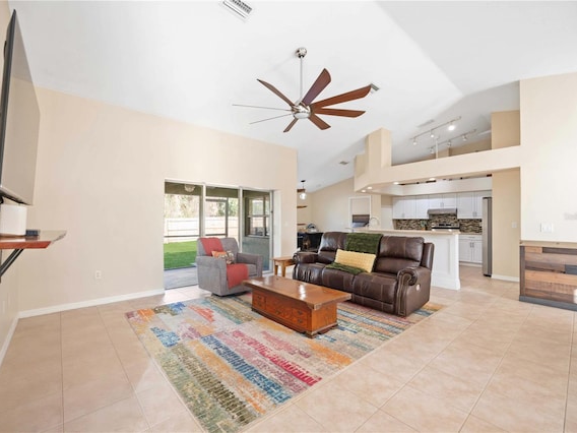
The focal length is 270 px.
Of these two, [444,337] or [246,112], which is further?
[246,112]

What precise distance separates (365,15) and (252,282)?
3593 millimetres

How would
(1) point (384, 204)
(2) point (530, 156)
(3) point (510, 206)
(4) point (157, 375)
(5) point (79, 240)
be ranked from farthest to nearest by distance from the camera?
(1) point (384, 204)
(3) point (510, 206)
(2) point (530, 156)
(5) point (79, 240)
(4) point (157, 375)

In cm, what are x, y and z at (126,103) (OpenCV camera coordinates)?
(-251, -175, 403)

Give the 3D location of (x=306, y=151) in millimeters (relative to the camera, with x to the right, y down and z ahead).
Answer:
(441, -1690, 7055)

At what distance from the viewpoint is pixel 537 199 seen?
4.44m

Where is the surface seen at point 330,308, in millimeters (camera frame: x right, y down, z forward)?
(464, 1032, 3050)

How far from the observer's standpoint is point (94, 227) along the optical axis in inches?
151

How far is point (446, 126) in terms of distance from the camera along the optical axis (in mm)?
6674

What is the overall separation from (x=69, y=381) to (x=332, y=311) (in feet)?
8.07

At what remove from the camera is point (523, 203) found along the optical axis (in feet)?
14.9

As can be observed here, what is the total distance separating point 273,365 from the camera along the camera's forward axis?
7.60 feet

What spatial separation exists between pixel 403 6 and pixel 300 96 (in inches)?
65.0

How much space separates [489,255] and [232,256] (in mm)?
5682

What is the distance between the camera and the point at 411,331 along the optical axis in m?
3.10

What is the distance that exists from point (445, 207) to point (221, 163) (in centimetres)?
674

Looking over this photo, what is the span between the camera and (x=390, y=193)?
8.43m

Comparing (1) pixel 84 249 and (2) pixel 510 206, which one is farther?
(2) pixel 510 206

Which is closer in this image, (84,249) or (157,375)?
(157,375)

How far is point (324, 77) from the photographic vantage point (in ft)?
8.84

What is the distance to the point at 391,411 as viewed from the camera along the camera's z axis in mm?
1820

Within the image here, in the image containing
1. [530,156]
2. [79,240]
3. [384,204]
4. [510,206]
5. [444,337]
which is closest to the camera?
[444,337]

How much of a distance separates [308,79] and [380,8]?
4.22 feet
